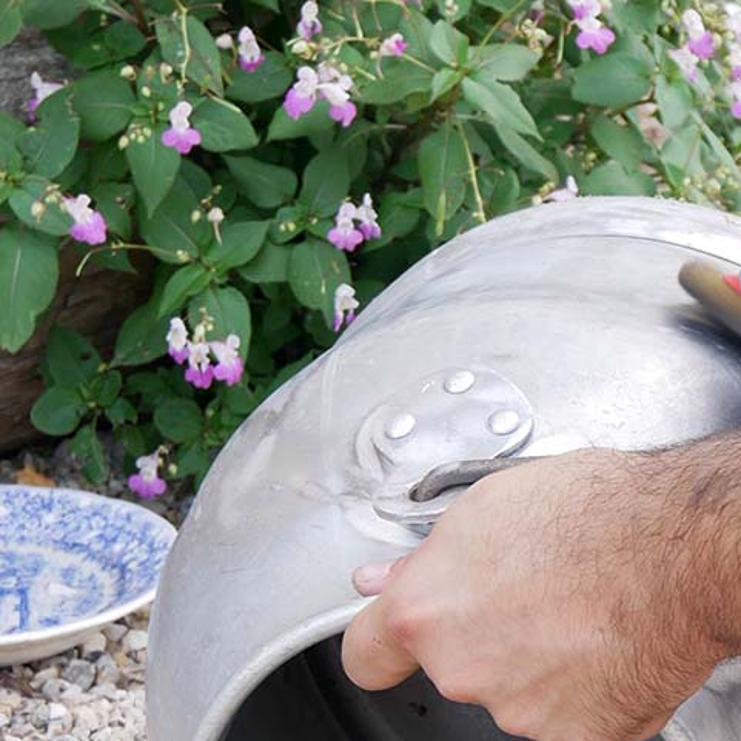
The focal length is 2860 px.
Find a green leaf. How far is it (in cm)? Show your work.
Pixel: (442, 173)
Endpoints: (438, 233), (445, 125)
Size in the image = √((445 − 438)² + (233 − 125)²) = 108 px
Physical size ≈ 6.4 cm
Distance from the camera = focal length × physical size ÷ size in the image = 2860 × 6.4 ÷ 108 = 169.5 cm
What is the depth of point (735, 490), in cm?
109.5
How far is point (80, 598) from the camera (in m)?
1.770
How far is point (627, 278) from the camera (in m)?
1.361
